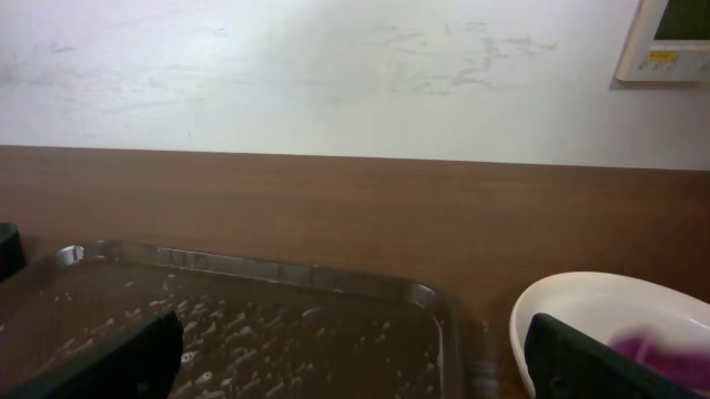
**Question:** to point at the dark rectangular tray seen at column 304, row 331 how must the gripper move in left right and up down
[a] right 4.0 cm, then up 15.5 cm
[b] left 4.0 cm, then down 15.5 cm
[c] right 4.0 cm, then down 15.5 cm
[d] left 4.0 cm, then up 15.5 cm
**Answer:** b

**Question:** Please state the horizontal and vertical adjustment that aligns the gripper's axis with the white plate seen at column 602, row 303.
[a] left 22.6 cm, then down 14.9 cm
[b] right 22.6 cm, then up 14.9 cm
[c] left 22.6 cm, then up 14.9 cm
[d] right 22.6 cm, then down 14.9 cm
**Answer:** d

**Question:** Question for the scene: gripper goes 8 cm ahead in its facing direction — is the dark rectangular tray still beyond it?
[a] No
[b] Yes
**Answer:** b

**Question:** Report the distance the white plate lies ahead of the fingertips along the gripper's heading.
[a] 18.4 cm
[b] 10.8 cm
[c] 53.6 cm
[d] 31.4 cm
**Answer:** a

